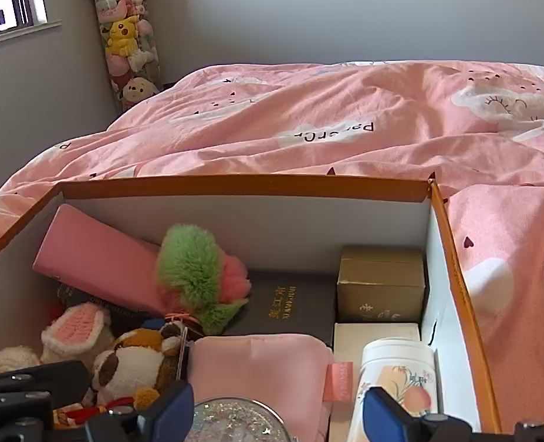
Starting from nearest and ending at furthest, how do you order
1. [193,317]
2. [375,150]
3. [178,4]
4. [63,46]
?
[193,317] < [375,150] < [63,46] < [178,4]

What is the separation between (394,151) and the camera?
54.1 cm

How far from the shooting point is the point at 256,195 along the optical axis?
0.319 meters

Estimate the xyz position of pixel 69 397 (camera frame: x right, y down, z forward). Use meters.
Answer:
(-0.083, 0.069, 0.155)

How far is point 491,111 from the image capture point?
658 millimetres

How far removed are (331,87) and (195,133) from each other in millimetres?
255

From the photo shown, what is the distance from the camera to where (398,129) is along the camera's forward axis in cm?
63.9

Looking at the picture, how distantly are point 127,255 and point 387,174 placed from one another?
30.2cm

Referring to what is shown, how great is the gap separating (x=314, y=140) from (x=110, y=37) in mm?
1787

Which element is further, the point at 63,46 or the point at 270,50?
the point at 270,50

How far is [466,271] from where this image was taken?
346 mm

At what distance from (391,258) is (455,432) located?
0.232 m

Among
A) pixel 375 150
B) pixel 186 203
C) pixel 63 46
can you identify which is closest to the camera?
pixel 186 203

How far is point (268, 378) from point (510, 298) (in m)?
0.192

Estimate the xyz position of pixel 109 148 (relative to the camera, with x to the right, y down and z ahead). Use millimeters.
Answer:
(-281, -133, 725)

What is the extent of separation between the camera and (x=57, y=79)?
1.810 m

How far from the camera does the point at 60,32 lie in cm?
178.6

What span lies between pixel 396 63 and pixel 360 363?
696mm

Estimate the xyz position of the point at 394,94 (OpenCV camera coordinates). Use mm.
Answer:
(206, -221, 715)

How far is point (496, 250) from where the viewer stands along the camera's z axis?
0.329 metres

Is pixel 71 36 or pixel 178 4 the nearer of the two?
pixel 71 36

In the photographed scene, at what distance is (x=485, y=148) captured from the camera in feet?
1.825

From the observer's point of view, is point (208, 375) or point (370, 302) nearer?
point (208, 375)
